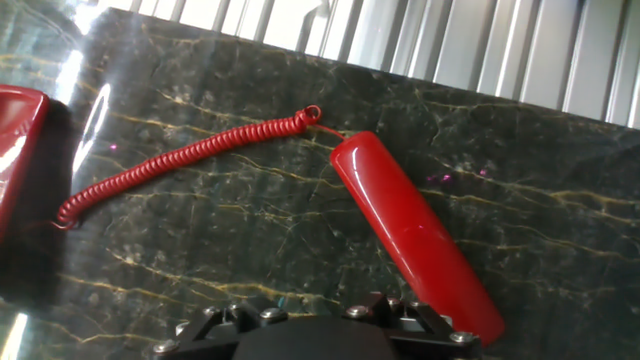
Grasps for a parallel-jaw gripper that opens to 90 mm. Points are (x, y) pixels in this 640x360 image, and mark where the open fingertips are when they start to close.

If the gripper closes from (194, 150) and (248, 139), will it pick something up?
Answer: No

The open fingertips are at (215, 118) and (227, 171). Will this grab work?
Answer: Yes

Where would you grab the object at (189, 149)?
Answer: [[192, 133], [203, 172]]

